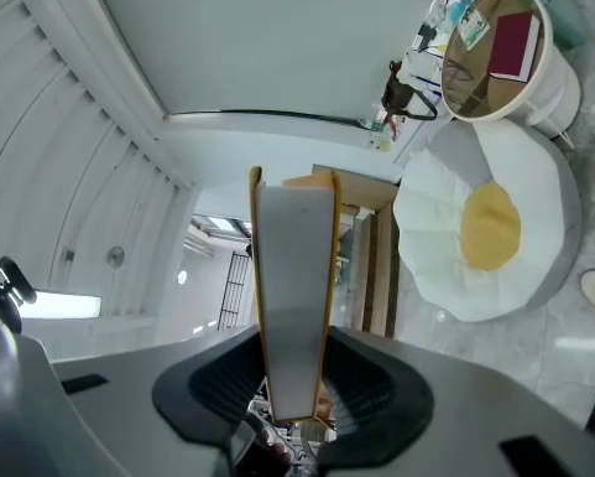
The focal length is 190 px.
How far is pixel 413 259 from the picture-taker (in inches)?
37.98

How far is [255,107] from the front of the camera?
153.1 centimetres

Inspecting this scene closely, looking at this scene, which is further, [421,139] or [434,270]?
[421,139]

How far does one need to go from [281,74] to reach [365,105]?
73.2 cm

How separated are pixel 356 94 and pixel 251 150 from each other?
1.12 meters

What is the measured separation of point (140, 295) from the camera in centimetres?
215.3

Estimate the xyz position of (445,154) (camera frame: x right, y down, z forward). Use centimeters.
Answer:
(76.4, -43.7, 76.5)

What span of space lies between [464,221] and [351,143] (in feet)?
3.73

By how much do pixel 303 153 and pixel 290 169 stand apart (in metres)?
0.33

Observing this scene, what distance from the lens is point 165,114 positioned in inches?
62.61

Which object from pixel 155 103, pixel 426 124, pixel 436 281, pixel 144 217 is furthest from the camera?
pixel 144 217

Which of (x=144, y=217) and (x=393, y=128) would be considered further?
(x=144, y=217)

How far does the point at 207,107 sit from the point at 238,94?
15.10 inches

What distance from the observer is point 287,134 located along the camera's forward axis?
1.54 metres

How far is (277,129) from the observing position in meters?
1.55

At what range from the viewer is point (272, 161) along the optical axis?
193.2cm

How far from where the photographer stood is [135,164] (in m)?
1.77

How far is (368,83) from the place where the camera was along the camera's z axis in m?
1.13

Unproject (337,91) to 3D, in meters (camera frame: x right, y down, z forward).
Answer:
(0.314, -1.186, 1.260)

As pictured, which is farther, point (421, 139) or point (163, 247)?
point (163, 247)

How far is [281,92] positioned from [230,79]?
44.6cm

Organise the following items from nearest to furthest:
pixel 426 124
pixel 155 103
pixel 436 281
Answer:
pixel 436 281 → pixel 426 124 → pixel 155 103

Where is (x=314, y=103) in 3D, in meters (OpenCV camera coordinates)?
(0.147, -1.175, 1.419)
